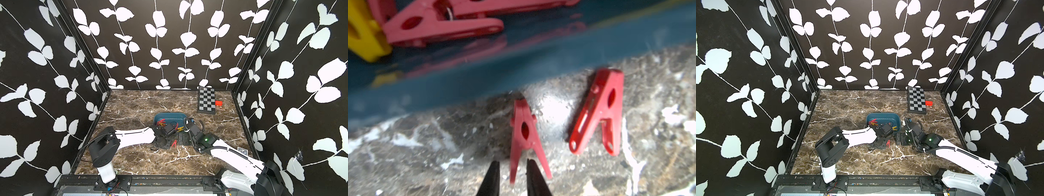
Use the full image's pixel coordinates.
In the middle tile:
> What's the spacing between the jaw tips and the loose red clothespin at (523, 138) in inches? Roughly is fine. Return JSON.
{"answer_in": 1}
